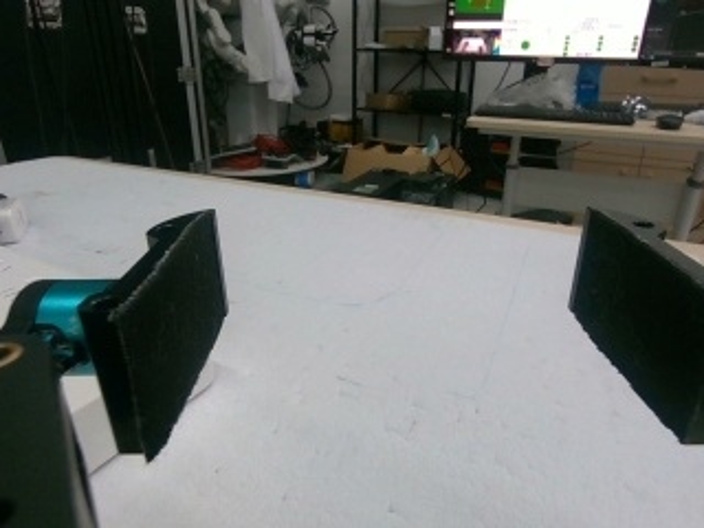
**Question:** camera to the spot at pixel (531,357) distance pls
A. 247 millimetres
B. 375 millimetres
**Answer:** A

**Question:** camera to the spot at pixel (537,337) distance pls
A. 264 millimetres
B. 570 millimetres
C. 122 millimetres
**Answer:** A

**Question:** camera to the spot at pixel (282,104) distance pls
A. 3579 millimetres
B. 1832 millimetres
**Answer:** A

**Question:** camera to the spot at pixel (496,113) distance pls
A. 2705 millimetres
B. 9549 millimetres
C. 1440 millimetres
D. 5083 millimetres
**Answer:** C

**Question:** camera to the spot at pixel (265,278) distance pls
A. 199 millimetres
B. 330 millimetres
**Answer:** B

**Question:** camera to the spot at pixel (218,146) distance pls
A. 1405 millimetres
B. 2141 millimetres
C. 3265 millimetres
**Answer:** C

